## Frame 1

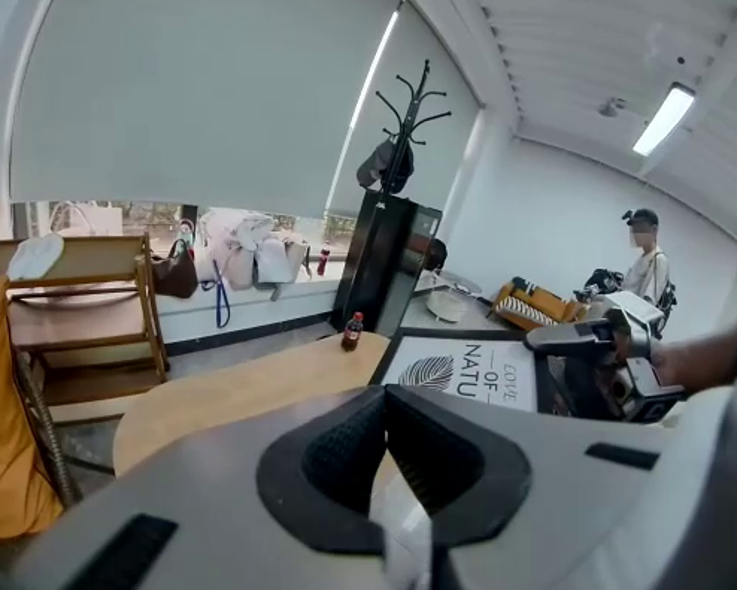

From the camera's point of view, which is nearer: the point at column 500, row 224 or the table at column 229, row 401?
the table at column 229, row 401

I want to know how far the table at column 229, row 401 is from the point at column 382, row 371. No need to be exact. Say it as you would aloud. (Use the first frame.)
forty-eight centimetres

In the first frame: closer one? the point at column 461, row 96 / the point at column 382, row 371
the point at column 382, row 371

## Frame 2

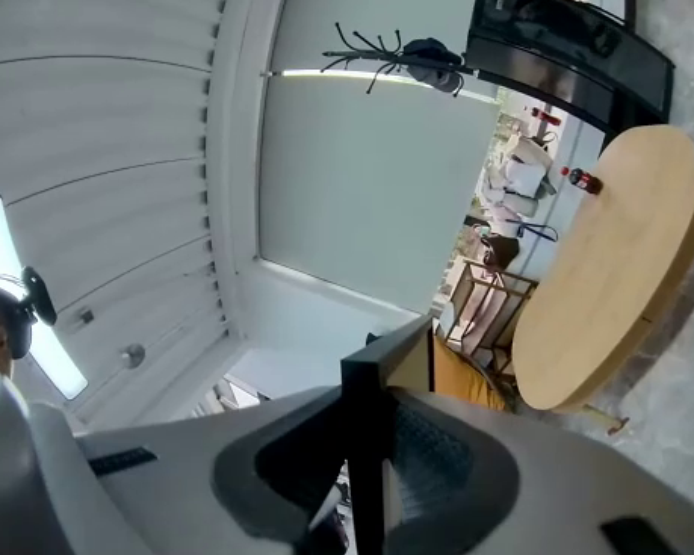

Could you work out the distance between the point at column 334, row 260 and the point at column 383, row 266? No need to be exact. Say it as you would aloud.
forty-five centimetres

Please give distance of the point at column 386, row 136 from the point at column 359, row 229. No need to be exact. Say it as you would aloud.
seventy-three centimetres

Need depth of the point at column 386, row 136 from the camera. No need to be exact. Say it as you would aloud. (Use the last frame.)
one hundred forty-three centimetres

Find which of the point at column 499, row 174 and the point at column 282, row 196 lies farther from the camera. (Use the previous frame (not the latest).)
the point at column 499, row 174

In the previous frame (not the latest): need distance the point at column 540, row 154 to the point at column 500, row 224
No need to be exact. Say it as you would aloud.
one hundred twenty-four centimetres

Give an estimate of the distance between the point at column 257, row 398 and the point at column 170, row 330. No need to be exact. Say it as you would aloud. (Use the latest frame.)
three hundred eighteen centimetres

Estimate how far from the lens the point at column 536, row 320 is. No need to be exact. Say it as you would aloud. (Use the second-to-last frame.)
two hundred thirty-seven centimetres

